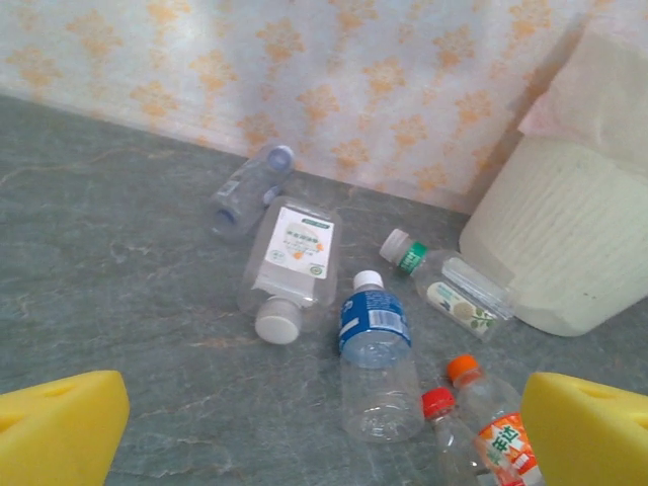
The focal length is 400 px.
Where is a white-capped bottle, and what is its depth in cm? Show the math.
Position in the image: (289, 284)
Edge pixels: (249, 259), (335, 288)
Span in the image = √((335 - 249)² + (288 - 259)²) = 91 px
Physical span ≈ 8.3 cm
Distance from the camera = focal length · physical span / span in the image = 400 · 8.3 / 91 = 36.5 cm
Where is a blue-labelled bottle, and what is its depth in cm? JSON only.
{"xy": [381, 390], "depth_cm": 30.1}
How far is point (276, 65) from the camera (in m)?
0.51
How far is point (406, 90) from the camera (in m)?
0.54
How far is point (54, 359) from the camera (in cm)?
29.3
